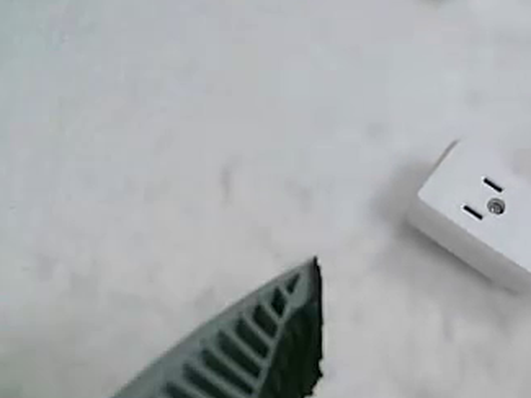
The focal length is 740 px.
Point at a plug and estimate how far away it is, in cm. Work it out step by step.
Position in the image: (472, 206)
Endpoints: (469, 262), (525, 181)
Size in the image = √((525 − 469)² + (262 − 181)²) = 98 px
Real size ≈ 2.9 cm
Distance from the camera = focal length × real size / size in the image = 740 × 2.9 / 98 = 21.9 cm
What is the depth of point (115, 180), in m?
0.244
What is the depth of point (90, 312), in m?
0.221
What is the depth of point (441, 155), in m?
0.226
